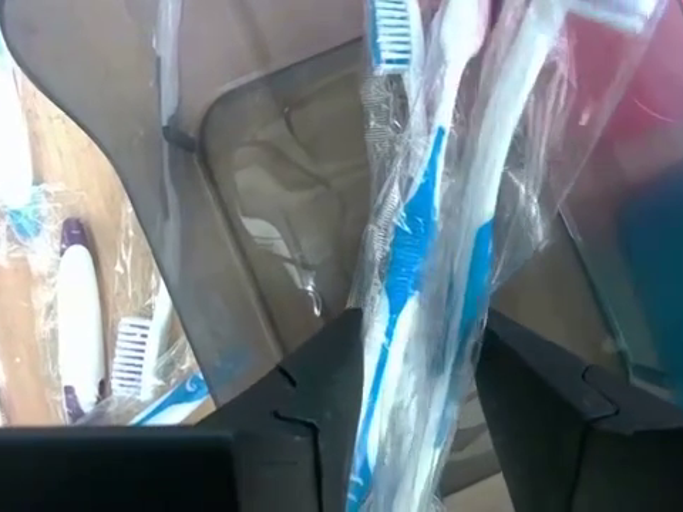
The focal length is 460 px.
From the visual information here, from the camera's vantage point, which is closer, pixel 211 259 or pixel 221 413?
pixel 221 413

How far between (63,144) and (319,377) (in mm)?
159

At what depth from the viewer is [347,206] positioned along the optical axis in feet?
0.576

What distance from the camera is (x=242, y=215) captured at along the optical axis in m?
0.178

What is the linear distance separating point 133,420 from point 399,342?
118 millimetres

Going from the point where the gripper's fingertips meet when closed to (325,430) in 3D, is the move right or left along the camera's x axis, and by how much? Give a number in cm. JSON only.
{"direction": "left", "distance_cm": 2.3}

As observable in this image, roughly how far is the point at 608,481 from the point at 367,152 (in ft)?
0.454

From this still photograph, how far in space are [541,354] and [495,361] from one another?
1.1 centimetres

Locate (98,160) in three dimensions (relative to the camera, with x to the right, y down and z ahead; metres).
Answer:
(-0.090, -0.036, 0.180)

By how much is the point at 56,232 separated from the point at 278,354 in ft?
0.308

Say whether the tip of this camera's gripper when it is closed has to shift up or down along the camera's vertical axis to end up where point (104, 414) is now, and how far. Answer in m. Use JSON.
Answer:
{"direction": "down", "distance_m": 0.039}

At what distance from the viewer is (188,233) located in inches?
7.04

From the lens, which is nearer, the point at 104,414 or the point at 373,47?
the point at 373,47

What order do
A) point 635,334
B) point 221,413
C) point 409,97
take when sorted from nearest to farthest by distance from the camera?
1. point 221,413
2. point 409,97
3. point 635,334

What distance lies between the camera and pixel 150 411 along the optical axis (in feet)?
0.555

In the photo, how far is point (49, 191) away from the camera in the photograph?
18.1 cm

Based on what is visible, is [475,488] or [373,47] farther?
[475,488]

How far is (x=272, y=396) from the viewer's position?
67mm

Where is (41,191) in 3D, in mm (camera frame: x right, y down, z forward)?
(-111, -24, 181)

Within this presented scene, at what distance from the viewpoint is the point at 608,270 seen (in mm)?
167

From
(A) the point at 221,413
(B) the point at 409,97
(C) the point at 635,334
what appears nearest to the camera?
(A) the point at 221,413

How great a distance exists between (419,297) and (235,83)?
123 mm

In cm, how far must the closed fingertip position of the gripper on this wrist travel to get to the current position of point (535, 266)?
8.4

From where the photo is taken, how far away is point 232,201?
179mm

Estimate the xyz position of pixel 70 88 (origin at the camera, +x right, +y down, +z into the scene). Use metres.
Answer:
(-0.065, -0.040, 0.117)

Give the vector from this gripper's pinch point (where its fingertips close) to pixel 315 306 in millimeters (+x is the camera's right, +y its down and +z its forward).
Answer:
(-30, 1, 68)

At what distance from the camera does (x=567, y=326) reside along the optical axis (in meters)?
0.170
